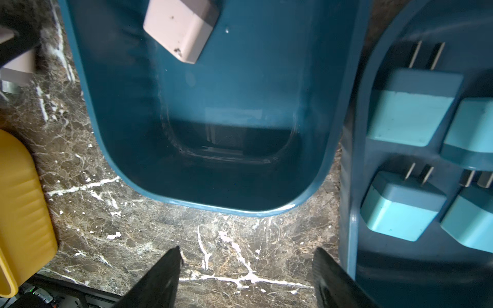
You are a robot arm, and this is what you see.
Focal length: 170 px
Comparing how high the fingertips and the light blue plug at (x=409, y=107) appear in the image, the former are lower.
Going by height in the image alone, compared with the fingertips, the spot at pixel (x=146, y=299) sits lower.
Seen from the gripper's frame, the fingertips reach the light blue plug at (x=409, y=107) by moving 4.3 inches right, 2.5 inches up and 2.2 inches forward.
